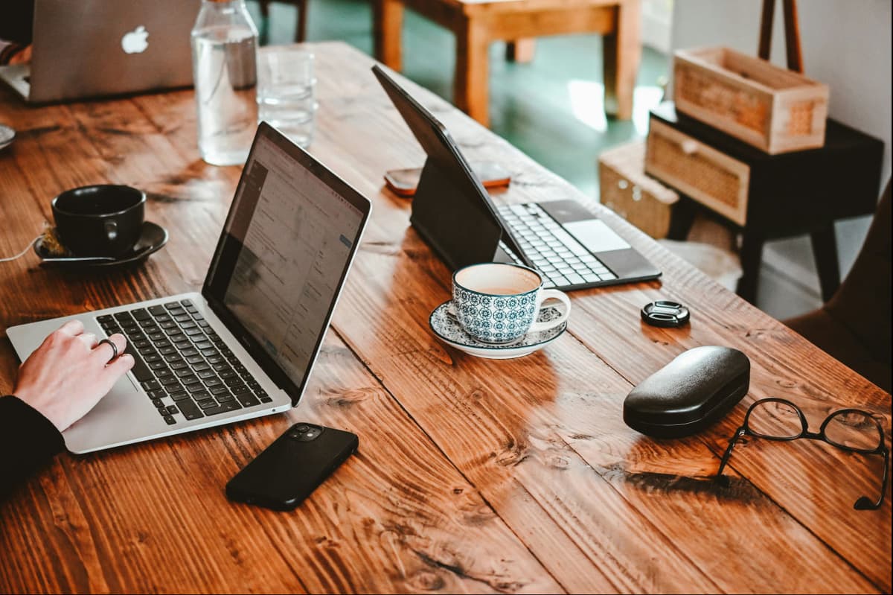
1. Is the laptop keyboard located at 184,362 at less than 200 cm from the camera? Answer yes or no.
Yes.
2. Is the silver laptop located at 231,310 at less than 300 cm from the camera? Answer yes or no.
Yes.
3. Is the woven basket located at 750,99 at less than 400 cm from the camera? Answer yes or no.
Yes.
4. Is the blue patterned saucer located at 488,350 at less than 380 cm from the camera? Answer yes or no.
Yes.
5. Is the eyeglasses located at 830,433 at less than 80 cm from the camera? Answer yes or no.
No.
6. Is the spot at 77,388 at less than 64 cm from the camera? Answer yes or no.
No.
